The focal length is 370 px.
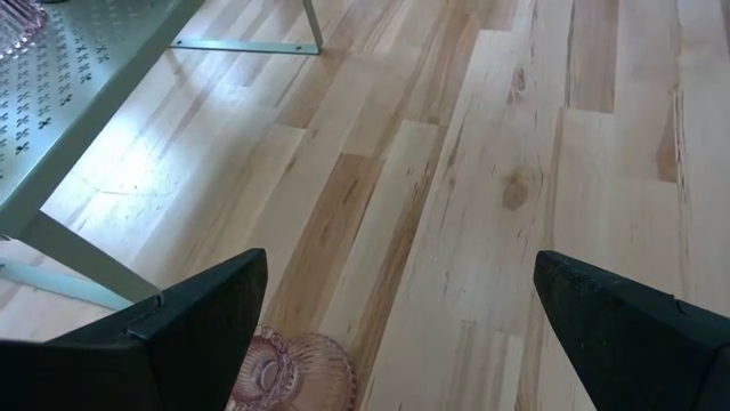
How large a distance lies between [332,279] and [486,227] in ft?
0.402

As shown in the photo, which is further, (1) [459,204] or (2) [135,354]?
(1) [459,204]

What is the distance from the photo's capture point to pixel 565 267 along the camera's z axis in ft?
0.300

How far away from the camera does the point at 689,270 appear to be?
242 mm

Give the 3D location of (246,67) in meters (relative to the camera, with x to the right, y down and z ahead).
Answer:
(-0.139, -0.163, 0.425)

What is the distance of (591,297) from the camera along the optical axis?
8.2 cm

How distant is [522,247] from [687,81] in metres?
0.227

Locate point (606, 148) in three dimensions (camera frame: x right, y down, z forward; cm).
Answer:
(19.5, -4.9, 29.9)

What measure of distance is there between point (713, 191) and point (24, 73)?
17.93 inches

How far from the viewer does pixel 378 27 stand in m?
0.429

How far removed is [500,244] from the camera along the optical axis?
10.68 inches

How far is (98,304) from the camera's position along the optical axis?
0.294 meters

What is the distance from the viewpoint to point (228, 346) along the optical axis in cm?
8.5

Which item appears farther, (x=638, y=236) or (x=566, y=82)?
(x=566, y=82)

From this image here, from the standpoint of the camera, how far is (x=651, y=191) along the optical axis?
0.275 metres

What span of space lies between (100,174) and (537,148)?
0.418 meters

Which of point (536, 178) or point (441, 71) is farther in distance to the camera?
point (441, 71)
